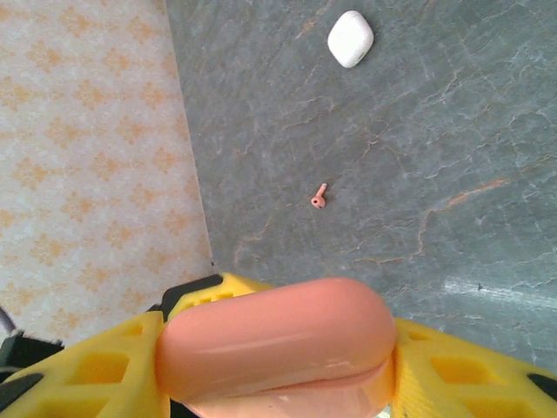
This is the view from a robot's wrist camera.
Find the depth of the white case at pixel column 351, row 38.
33.2 centimeters

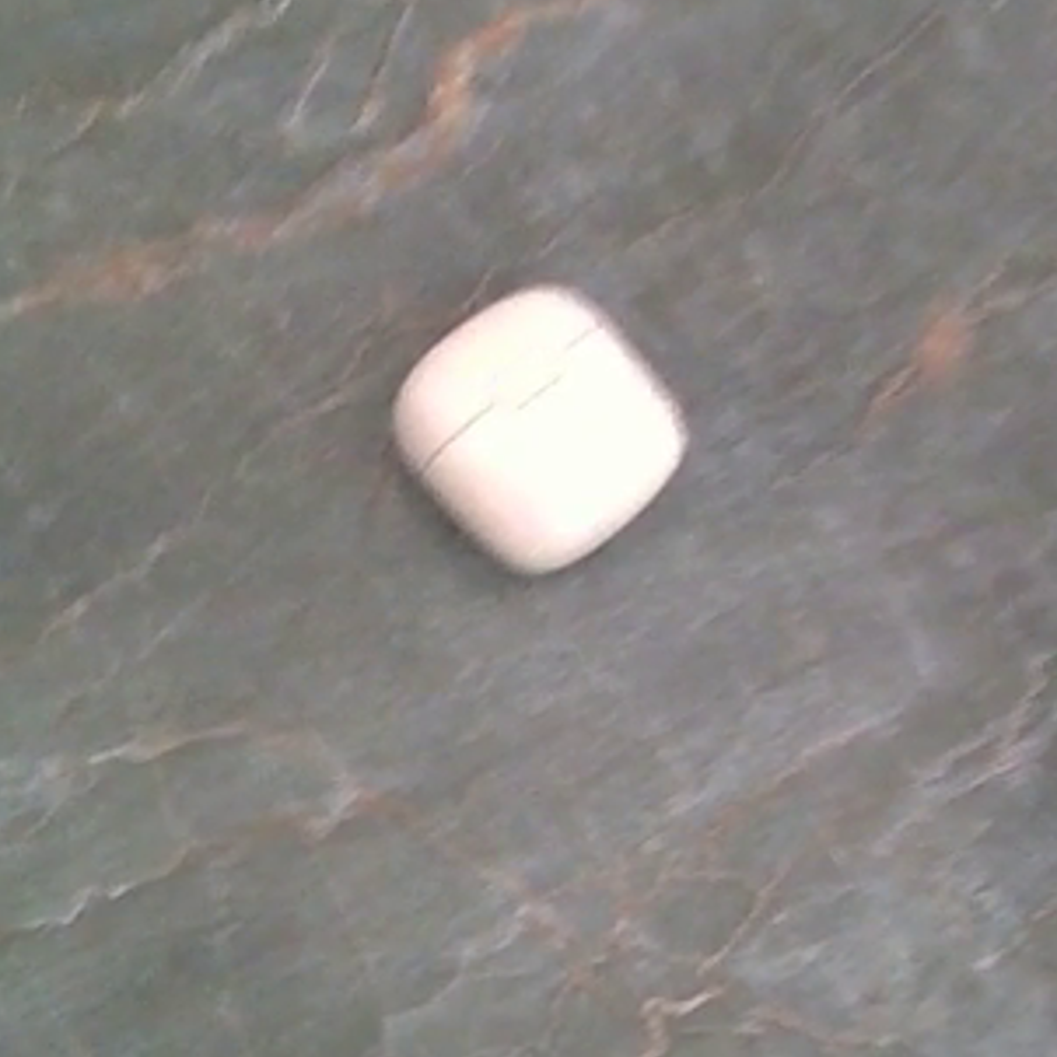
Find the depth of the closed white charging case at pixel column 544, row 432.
23.9 centimeters

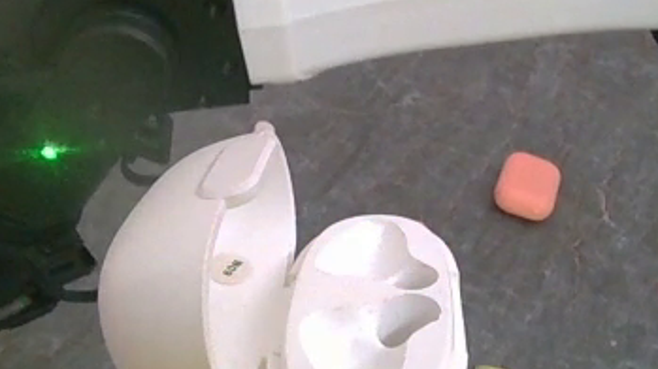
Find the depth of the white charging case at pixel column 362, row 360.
7.9 centimeters

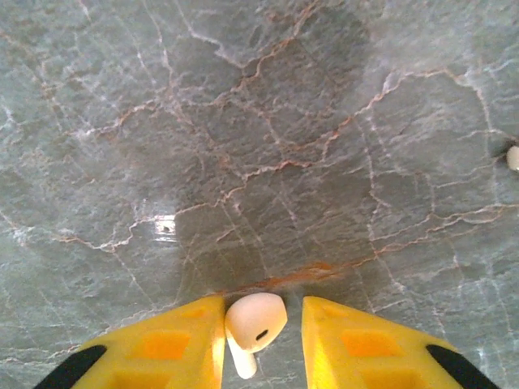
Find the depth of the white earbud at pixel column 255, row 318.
8.7 centimeters

